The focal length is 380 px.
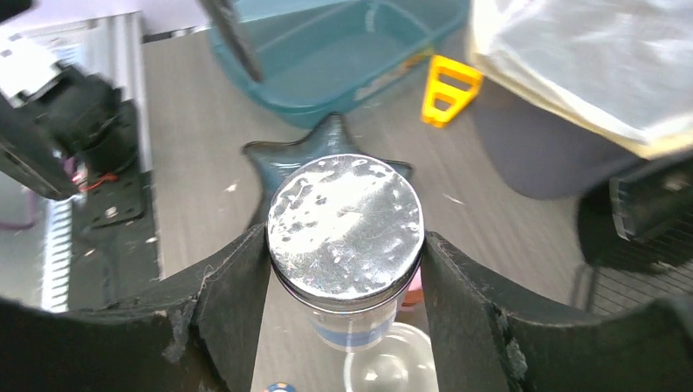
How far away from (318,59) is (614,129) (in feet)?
1.469

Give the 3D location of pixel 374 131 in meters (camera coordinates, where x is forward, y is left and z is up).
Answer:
(0.546, -0.041, 0.094)

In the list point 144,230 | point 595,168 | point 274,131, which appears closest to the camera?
point 595,168

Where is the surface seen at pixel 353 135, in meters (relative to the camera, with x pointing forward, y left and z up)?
(0.542, -0.011, 0.087)

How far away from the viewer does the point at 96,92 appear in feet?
1.366

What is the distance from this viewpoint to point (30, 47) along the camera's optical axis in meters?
0.376

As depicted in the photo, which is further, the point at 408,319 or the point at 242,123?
the point at 242,123

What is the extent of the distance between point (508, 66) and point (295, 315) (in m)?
0.342

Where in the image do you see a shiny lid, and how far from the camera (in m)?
[346,211], 0.133 m

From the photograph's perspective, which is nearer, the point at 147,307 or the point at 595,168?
the point at 147,307

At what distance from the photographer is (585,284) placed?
0.438m

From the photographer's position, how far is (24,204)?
1.600ft

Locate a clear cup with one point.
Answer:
[387,375]

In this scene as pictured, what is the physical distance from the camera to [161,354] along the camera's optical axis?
2.48 inches

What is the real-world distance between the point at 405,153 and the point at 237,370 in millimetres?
451

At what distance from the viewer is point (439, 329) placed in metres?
0.115

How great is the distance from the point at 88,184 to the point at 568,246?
61.7cm

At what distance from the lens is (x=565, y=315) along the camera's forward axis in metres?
0.063

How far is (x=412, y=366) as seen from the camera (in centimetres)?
39.7
